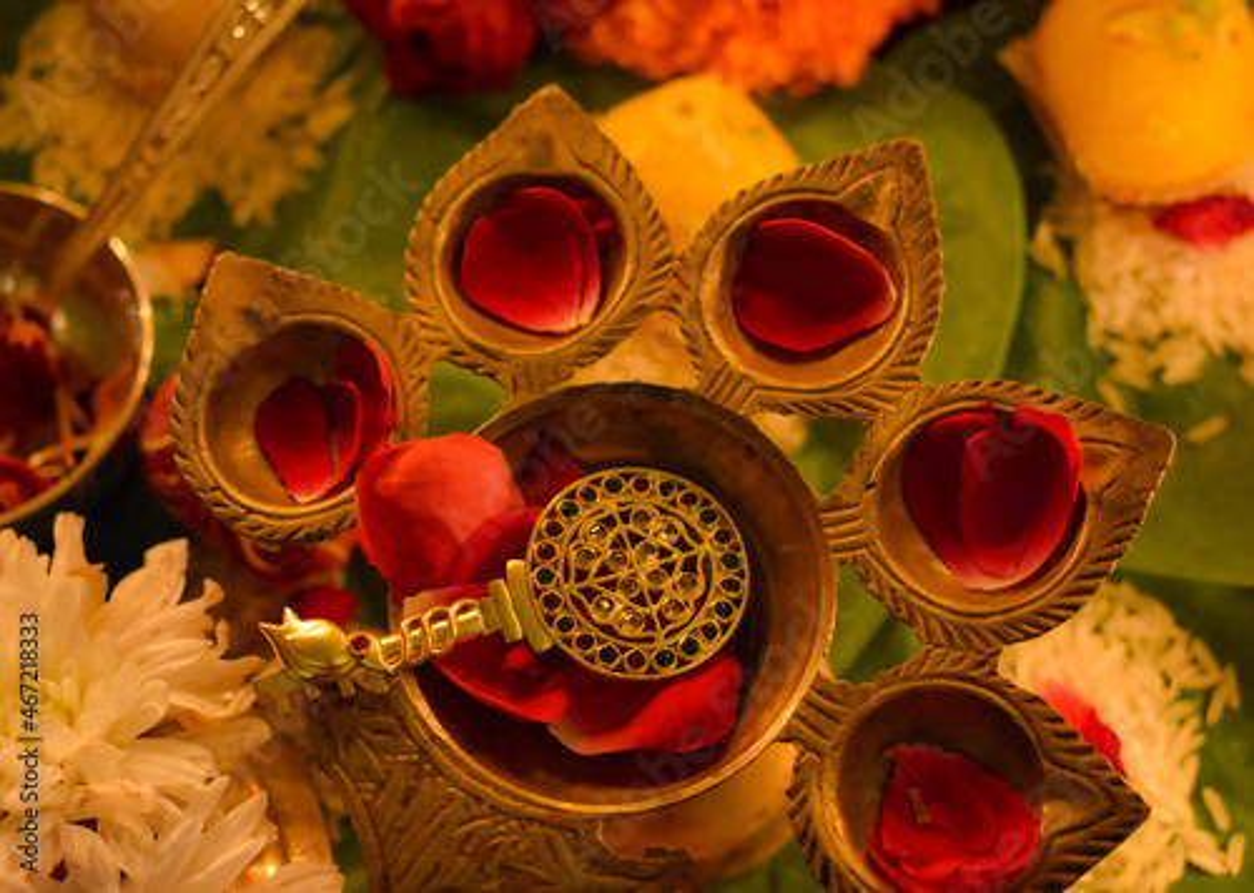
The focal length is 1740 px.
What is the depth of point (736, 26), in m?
0.38
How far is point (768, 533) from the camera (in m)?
0.30
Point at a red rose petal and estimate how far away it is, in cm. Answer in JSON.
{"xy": [653, 711], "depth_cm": 28.5}
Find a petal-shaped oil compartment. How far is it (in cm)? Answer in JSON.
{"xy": [931, 565], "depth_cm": 30.2}
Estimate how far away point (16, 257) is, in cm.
36.5
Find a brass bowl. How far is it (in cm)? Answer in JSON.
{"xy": [761, 635], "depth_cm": 29.9}
